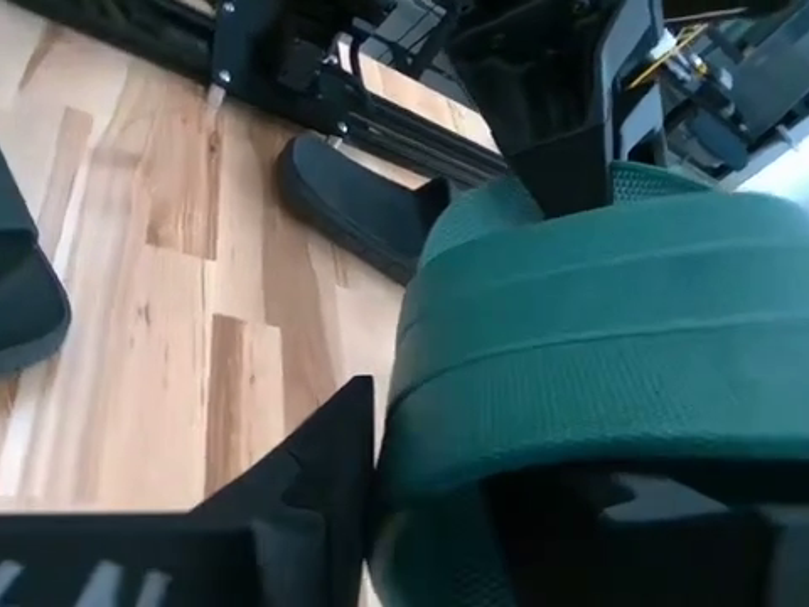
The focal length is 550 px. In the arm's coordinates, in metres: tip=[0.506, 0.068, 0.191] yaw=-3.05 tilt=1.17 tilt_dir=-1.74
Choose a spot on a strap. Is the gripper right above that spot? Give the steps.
Strap: pixel (641, 339)
Going straight down, the gripper lands at: (434, 397)
Gap right in the image ~ 0.005 m
Gap up in the image ~ -0.012 m (measured parallel to the ground, though from here the point appears above the landing spot)
Image right, in the arm's axes = (cos(yaw), sin(yaw)) = (cos(-3.05), sin(-3.05)) = (-0.996, -0.091)
Image up, in the arm's axes = (-sin(yaw), cos(yaw)) = (0.091, -0.996)
Move = gap right * image right + gap up * image up = 0.005 * (-0.996, -0.091) + (-0.012) * (0.091, -0.996) = (-0.006, 0.011) m
Target = tip + move = (0.506, 0.068) + (-0.006, 0.011) = (0.500, 0.079) m
Distance to move = sqrt((-0.006)**2 + 0.011**2) = 0.013 m
Lined up (within 0.02 m)? 0.013 < 0.02, so yes
